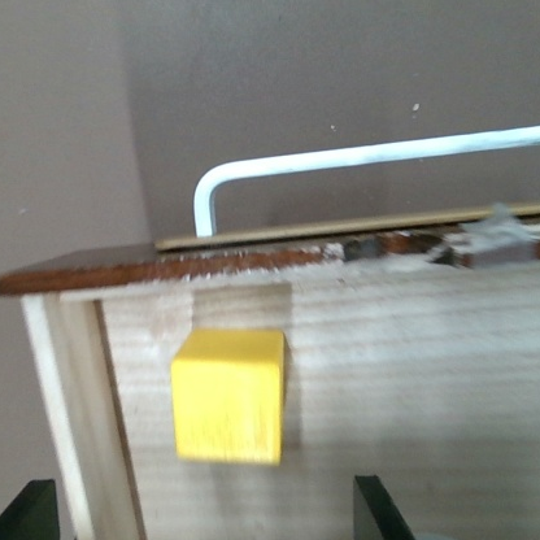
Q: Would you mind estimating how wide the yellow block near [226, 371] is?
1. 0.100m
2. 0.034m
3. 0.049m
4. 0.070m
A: 3. 0.049m
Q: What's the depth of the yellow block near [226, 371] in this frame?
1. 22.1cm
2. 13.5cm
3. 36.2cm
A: 1. 22.1cm
